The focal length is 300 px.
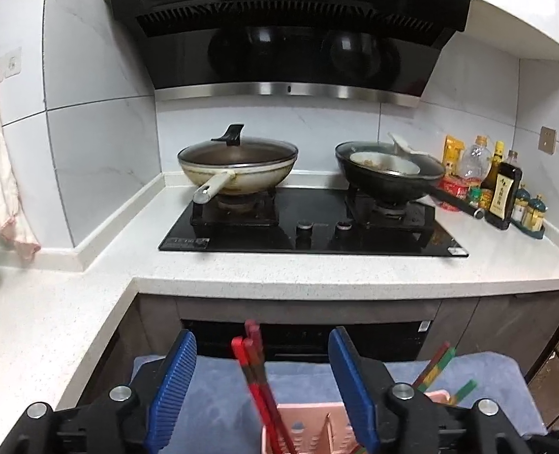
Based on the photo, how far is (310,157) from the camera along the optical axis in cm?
106.2

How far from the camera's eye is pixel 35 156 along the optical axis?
1.489 ft

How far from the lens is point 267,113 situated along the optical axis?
994 mm

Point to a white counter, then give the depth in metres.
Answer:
[309, 275], 0.589 metres

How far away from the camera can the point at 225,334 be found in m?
0.646

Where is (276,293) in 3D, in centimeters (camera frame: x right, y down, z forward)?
(-0.6, 12.9, 57.6)

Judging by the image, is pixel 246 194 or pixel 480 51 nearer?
pixel 246 194

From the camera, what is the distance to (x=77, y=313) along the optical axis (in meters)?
0.446

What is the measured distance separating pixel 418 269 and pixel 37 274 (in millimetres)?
879

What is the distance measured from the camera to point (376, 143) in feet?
2.891

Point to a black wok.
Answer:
(393,171)

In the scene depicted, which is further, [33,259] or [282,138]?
[282,138]

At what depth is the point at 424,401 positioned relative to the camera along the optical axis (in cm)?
6.9

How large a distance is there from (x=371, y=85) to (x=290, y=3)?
0.382 metres

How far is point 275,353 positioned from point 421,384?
0.492 m

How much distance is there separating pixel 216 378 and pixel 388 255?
457 mm

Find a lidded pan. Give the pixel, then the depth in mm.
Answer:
(238, 166), 675 mm

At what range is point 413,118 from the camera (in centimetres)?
99.1

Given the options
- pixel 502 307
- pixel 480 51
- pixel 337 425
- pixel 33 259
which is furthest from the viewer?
pixel 480 51

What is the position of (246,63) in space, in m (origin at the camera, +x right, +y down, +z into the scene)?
(-0.091, -0.501, 0.822)
